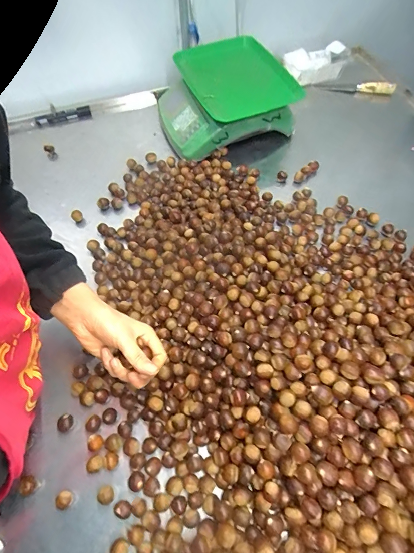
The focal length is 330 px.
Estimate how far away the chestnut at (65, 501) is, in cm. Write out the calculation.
Edges: (63, 490), (63, 510)
Actual size ≈ 2.8 cm
Size in the image = 510 - 490 = 20 px
Distance from the camera = focal length · actual size / size in the image = 330 · 2.8 / 20 = 46.2 cm
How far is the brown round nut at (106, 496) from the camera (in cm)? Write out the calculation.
Edges: (106, 485), (106, 505)
Actual size ≈ 2.8 cm
Size in the image = 505 - 485 = 20 px
Distance from the camera = focal length · actual size / size in the image = 330 · 2.8 / 20 = 46.2 cm
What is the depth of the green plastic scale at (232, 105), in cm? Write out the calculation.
Edges: (161, 125), (303, 88)
Actual size ≈ 35.7 cm
Size in the image = √((303 - 161)² + (125 - 88)²) = 147 px
Distance from the camera = focal length · actual size / size in the image = 330 · 35.7 / 147 = 80.1 cm
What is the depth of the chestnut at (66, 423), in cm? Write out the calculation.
Edges: (65, 413), (65, 433)
Actual size ≈ 2.9 cm
Size in the image = 433 - 413 = 20 px
Distance from the camera = focal length · actual size / size in the image = 330 · 2.9 / 20 = 47.9 cm
